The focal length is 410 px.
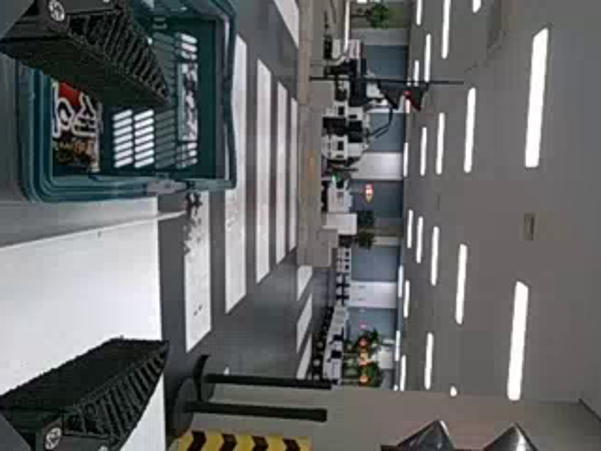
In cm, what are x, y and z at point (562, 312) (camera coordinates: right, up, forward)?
(211.8, -70.8, 316.5)

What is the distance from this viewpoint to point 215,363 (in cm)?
308.5

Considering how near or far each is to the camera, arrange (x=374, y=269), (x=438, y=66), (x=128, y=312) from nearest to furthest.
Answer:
(x=128, y=312) → (x=438, y=66) → (x=374, y=269)

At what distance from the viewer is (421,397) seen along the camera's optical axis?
9.614ft

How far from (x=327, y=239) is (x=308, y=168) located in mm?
1363

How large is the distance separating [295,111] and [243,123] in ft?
9.15

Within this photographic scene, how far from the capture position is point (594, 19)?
285.9 centimetres

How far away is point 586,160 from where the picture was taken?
2.88m

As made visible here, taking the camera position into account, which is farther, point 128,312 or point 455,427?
point 455,427

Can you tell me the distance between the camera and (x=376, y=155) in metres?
13.45

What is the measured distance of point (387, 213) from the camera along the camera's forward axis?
43.892ft

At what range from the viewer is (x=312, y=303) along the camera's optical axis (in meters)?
9.04

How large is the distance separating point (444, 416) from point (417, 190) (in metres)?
9.15

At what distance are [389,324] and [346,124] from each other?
281.27 inches

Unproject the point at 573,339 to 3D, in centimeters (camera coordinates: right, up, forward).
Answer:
(208.6, -87.0, 298.2)

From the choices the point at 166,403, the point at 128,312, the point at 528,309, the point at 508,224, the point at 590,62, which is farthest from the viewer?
the point at 508,224

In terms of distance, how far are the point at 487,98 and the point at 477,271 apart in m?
2.35

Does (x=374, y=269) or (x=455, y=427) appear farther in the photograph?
(x=374, y=269)

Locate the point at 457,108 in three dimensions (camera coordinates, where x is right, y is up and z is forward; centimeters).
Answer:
(274.5, 205.4, 695.5)

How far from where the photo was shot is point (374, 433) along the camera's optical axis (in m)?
2.53

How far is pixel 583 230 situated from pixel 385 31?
39.563ft

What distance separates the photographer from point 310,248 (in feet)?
22.47

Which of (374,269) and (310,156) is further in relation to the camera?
(374,269)
